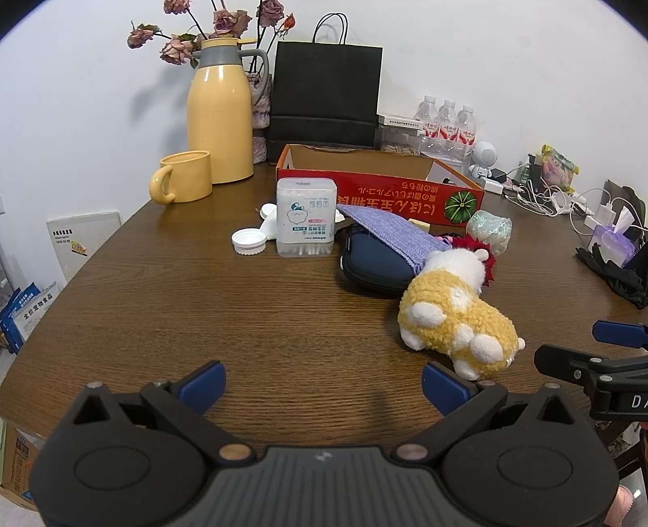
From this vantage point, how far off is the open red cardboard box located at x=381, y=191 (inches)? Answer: 16.2in.
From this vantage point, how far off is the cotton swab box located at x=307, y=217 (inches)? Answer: 12.1in.
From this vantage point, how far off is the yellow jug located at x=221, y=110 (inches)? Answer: 18.1in.
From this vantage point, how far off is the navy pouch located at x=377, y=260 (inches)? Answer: 10.9in.
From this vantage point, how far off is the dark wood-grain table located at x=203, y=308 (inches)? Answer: 10.1in.
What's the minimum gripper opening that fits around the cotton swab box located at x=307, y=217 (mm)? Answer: Around 61mm, I'd say.
